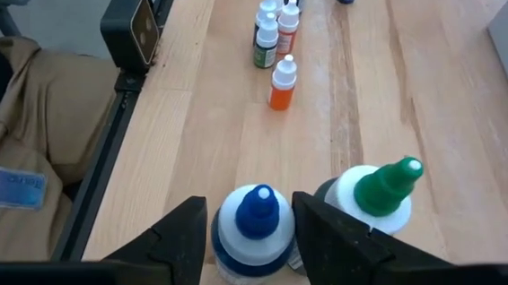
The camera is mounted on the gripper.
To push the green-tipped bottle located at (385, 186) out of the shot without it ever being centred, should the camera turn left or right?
left

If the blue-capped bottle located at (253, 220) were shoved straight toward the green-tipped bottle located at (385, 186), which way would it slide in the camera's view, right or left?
right

